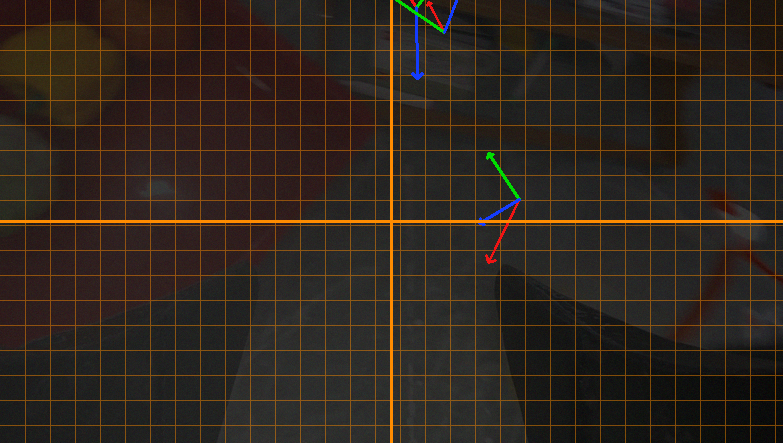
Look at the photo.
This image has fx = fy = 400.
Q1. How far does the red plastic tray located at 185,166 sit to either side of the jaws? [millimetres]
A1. Roughly 198 millimetres to the left.

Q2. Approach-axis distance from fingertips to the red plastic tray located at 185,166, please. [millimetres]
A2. Approximately 207 millimetres.

